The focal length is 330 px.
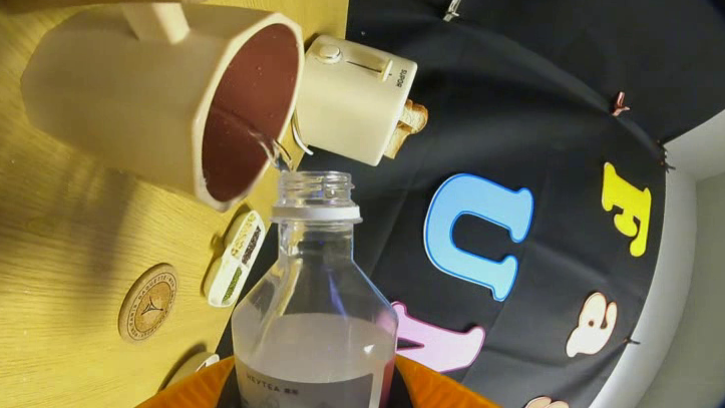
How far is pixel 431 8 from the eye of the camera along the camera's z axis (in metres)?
0.856

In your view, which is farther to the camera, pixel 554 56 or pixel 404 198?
pixel 554 56

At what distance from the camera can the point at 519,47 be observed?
2.956 feet

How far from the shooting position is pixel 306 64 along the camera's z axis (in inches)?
16.29

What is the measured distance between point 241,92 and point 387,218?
660 mm

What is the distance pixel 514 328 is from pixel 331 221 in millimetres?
864

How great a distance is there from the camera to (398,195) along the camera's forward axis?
79.7 centimetres

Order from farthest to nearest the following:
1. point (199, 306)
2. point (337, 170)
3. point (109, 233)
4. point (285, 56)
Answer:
point (337, 170)
point (199, 306)
point (109, 233)
point (285, 56)

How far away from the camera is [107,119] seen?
0.079 metres

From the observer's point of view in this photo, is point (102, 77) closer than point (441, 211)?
Yes

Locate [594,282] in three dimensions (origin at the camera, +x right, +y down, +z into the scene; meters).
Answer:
(0.757, 0.267, 0.833)

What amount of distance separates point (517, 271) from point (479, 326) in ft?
0.642

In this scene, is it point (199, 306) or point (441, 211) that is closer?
point (199, 306)

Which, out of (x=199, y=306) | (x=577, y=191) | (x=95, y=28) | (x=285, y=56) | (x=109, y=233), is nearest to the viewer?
(x=95, y=28)

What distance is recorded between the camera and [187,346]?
34.6 cm

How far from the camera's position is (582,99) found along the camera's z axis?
96.8 centimetres

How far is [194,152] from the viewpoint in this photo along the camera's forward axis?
0.077 meters

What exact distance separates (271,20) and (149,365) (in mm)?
368

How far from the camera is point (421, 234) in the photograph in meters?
0.782

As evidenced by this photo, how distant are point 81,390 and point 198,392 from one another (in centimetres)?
18.8

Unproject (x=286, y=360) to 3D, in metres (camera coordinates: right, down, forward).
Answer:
(-0.023, 0.056, 0.090)

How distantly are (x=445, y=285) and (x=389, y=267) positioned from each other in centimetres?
15.2

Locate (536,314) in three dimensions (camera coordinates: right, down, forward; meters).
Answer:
(0.500, 0.339, 0.779)
